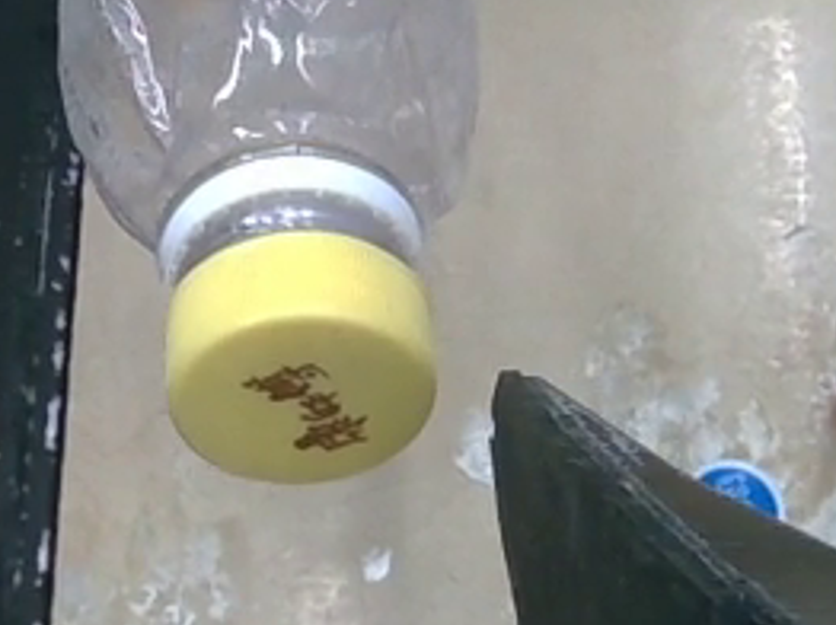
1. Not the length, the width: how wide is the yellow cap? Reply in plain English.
The yellow cap: about 1.1 inches.
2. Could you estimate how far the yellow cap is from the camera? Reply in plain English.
Depth: 5.0 inches.
